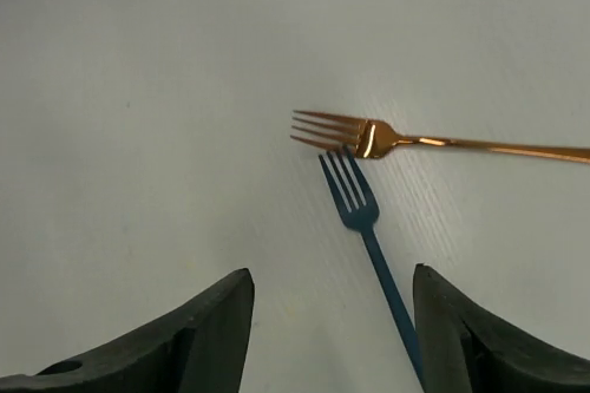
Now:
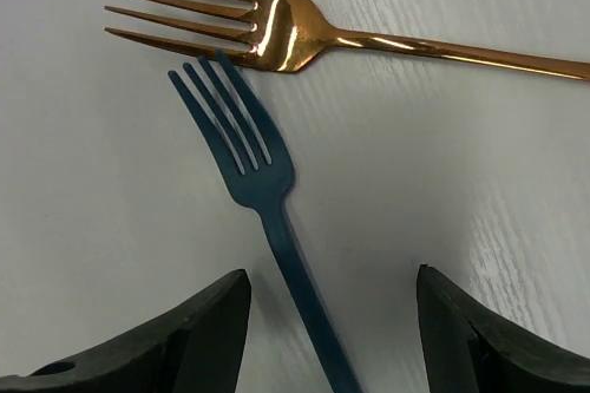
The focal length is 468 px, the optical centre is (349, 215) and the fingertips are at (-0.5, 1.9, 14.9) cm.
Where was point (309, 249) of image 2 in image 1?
[389, 254]
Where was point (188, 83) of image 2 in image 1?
[326, 161]
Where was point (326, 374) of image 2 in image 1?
[398, 328]
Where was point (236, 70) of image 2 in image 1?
[350, 157]
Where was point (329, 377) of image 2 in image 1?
[400, 330]
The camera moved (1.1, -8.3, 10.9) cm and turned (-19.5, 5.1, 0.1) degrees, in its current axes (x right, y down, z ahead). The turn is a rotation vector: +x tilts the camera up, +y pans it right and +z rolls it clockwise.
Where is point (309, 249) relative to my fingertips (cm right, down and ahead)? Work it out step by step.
Same point in image 1: (389, 254)
Lens distortion: small
With the camera's turn undone = (389, 254) rotated by (19.5, -5.1, -0.1) degrees = (347, 92)
Shift in y = 92 - 249 = -157 px
Pixels from centre = 92 - 215 = -123 px
Depth = (focal length * move down - pixels from centre * move ahead) / shift = (468 * (-8.3) - (-123) * 10.9) / (-157) = (-3884.4 - (-1340.7)) / (-157) = -2543.7 / (-157) = 16.2 cm
Right of the camera = (x - centre x) * depth / focal length = (309 - 349) * 16.2 / 468 = -1.4 cm
Down from the camera = (y - centre y) * depth / focal length = (249 - 215) * 16.2 / 468 = 1.2 cm
From the fingertips = (right, down, depth) - fingertips = (-1.4, 1.2, 16.2) - (-0.5, 1.9, 14.9) = (-0.9, -0.7, 1.3) cm
Would closing now pinch that exact spot? maybe
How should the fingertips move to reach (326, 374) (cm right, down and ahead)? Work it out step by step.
Same point in image 1: (398, 328)
Lens distortion: small
With the camera's turn undone = (398, 328) rotated by (19.5, -5.1, -0.1) degrees = (355, 166)
Shift in y = 166 - 374 = -208 px
Pixels from centre = 166 - 215 = -49 px
Depth = (focal length * move down - pixels from centre * move ahead) / shift = (468 * (-8.3) - (-49) * 10.9) / (-208) = (-3884.4 - (-534.1)) / (-208) = -3350.3 / (-208) = 16.1 cm
Right of the camera = (x - centre x) * depth / focal length = (326 - 349) * 16.1 / 468 = -0.8 cm
Down from the camera = (y - centre y) * depth / focal length = (374 - 215) * 16.1 / 468 = 5.5 cm
From the fingertips = (right, down, depth) - fingertips = (-0.8, 5.5, 16.1) - (-0.5, 1.9, 14.9) = (-0.3, 3.6, 1.2) cm
Would closing now pinch that exact spot? no
